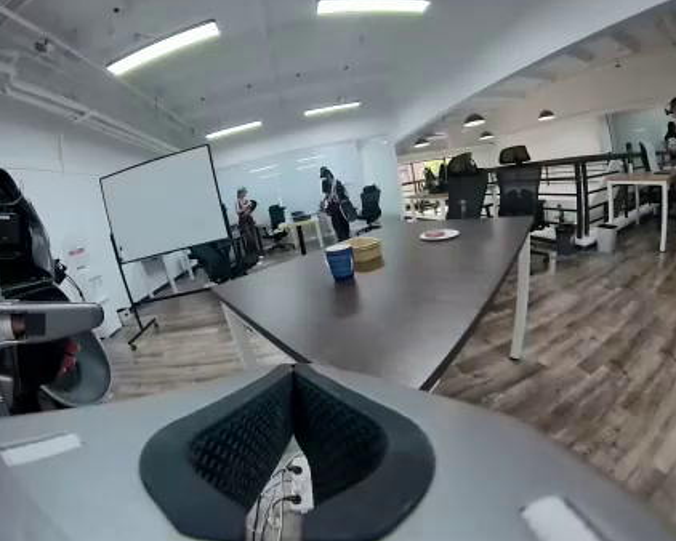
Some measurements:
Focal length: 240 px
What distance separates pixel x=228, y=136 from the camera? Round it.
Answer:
approx. 522 centimeters
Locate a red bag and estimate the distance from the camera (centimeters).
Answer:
I can't tell, because I don't see any red bag.
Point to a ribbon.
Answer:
This image doesn't seem to have a ribbon in it.
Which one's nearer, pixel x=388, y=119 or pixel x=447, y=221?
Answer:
pixel x=447, y=221
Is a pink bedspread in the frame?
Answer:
no
